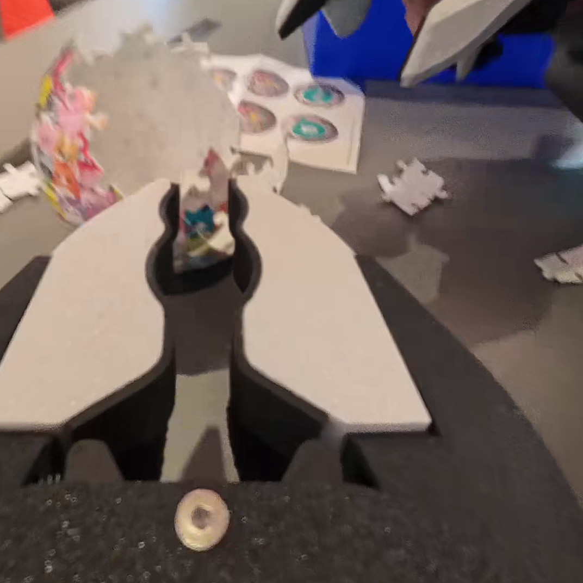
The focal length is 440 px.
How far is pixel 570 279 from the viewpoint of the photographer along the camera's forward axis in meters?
0.29

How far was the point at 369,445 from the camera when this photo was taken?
0.07 m

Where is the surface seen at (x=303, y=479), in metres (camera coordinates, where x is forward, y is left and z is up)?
(0.062, 0.000, -0.023)

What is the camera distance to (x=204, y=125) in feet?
0.66

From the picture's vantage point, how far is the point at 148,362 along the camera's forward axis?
0.07 metres

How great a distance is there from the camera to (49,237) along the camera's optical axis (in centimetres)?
24.7

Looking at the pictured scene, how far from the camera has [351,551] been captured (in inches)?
2.13

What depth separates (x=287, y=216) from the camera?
0.350 feet

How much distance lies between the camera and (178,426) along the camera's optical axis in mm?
202

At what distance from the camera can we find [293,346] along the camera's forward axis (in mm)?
78

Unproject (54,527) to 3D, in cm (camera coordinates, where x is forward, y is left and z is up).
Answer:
(4.9, 2.7, -2.6)
